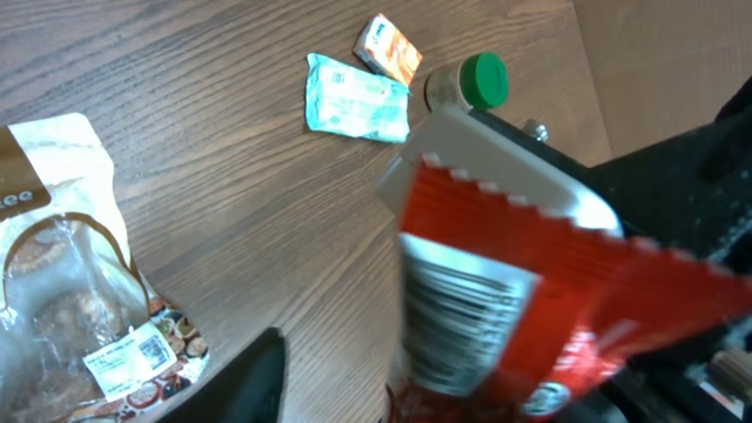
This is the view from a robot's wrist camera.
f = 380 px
Input: If I rotate the picture 90 degrees clockwise, is the gripper below or above the bottle at x=468, y=84?
Output: above
Input: Is the gripper's horizontal pixel coordinate smaller or larger than the bottle at x=468, y=84's, when x is measured from the left edge of the camera image?
Output: smaller
